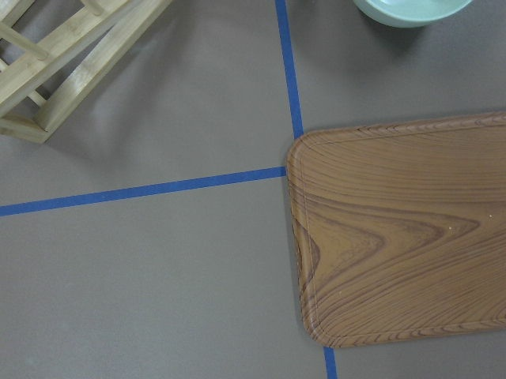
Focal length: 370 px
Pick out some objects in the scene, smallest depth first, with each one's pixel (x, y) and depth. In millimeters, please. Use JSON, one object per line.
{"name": "wooden dish rack", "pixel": [122, 22], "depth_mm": 351}
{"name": "brown wooden tray", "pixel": [399, 229], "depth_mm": 365}

